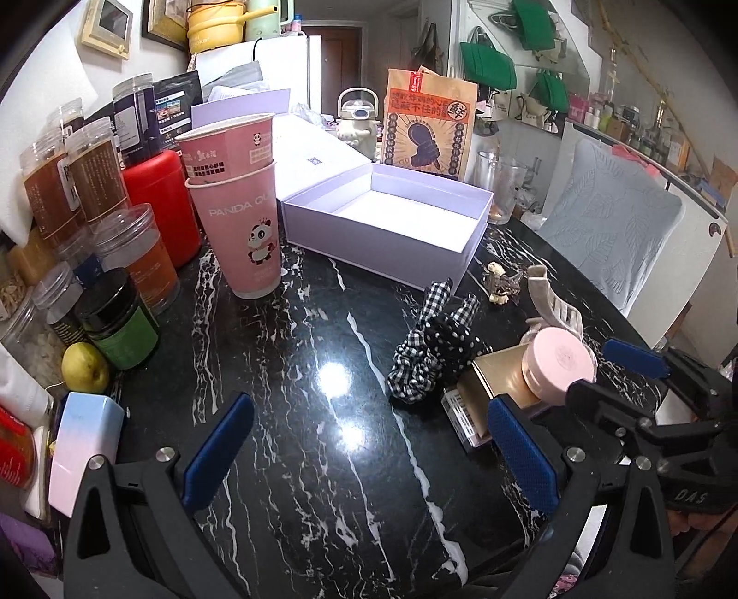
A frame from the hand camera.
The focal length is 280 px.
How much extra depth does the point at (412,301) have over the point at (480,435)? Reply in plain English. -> The camera's distance to the point at (412,301) is greater than its distance to the point at (480,435) by 119 mm.
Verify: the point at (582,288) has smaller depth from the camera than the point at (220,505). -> No
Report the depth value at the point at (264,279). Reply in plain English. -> Looking through the camera, the point at (264,279) is about 269 mm away.
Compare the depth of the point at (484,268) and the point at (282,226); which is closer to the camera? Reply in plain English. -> In the comparison between the point at (484,268) and the point at (282,226), the closer to the camera is the point at (484,268).
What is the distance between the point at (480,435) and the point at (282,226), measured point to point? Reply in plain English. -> The straight-line distance between the point at (480,435) and the point at (282,226) is 360 mm.
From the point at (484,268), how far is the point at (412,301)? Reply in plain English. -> A string stretched from the point at (484,268) to the point at (412,301) would measure 119 mm.
